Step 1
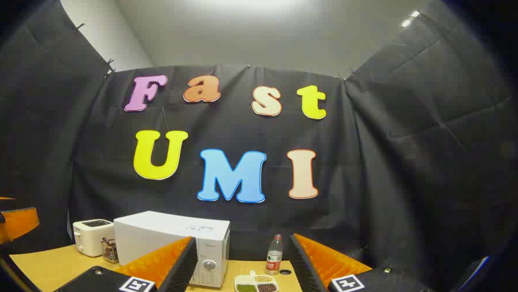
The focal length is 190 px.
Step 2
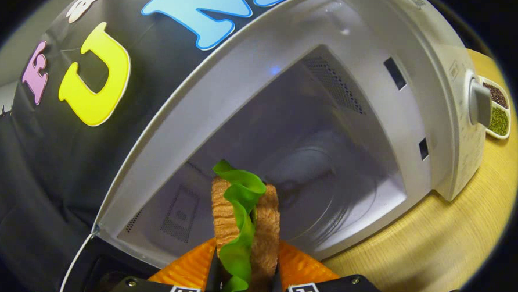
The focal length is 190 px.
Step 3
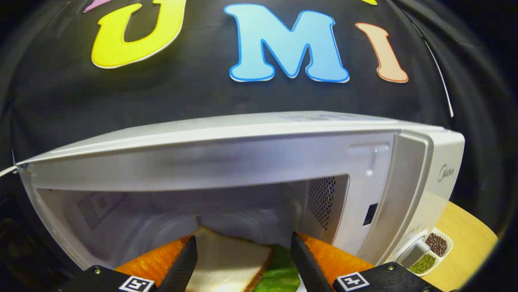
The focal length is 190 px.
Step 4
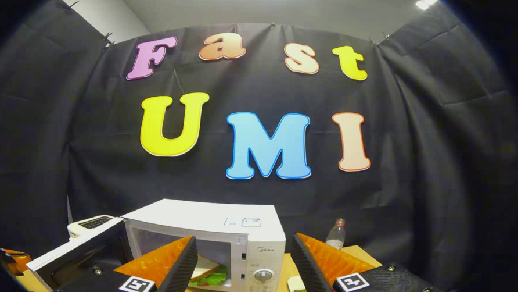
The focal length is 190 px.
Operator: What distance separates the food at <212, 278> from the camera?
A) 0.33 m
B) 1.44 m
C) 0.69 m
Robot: A
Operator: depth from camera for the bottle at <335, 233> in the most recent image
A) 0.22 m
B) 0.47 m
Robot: B
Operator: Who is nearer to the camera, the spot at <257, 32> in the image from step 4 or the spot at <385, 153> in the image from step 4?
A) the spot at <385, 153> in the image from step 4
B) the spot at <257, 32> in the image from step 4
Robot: A
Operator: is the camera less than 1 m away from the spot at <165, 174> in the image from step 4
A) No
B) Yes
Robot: B
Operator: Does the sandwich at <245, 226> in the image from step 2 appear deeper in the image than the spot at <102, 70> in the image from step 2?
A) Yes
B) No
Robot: B
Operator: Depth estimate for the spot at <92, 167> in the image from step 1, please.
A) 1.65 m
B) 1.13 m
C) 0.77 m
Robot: C
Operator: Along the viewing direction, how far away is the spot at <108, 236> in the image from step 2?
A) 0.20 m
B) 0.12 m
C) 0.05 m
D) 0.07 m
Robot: B
